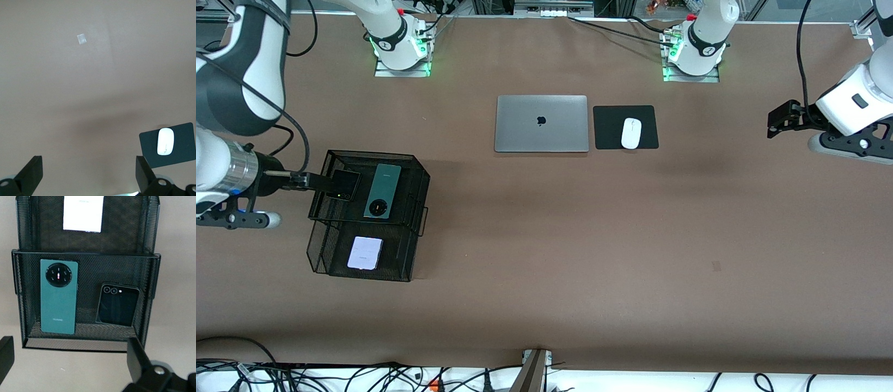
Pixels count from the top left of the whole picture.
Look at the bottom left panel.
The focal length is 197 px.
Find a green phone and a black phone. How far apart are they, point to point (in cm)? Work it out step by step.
Green phone: pixel (59, 297), depth ≈ 36.5 cm
Black phone: pixel (117, 304), depth ≈ 36.9 cm
Gap across the image ≈ 10.9 cm
Depth gap = 36.9 - 36.5 = 0.4 cm
Distance = √(gap across the image² + depth gap²) = √(10.9² + 0.4²) = 10.9 cm
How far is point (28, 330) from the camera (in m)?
0.417
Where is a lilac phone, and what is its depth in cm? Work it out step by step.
Pixel: (83, 207)
Opposite edges: (63, 206), (102, 209)
Span in the image = √((102 - 63)² + (209 - 206)²) = 39 px
Actual span ≈ 7.7 cm
Distance from the camera = focal length × actual span / span in the image = 197 × 7.7 / 39 = 38.9 cm
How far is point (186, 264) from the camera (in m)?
0.487
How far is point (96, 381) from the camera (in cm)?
61.2
